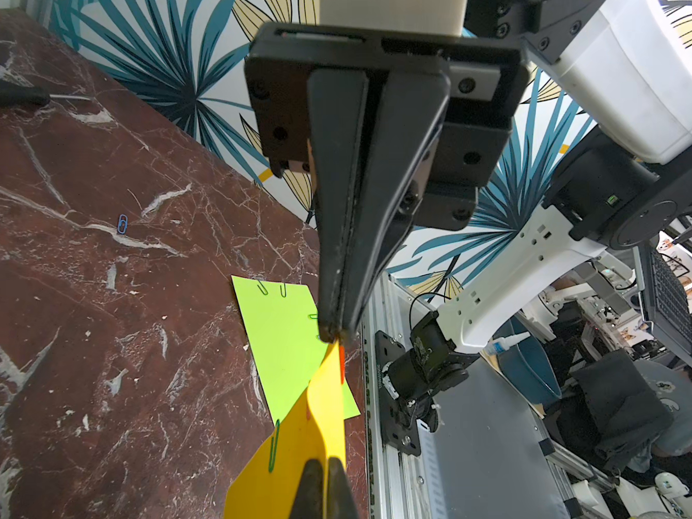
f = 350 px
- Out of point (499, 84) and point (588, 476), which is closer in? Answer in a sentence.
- Looking at point (499, 84) and point (588, 476), the camera sits closer to point (499, 84).
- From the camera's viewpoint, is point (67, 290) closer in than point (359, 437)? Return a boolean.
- True
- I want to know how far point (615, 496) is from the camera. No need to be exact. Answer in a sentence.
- The distance between the lens and point (615, 496) is 34 inches.
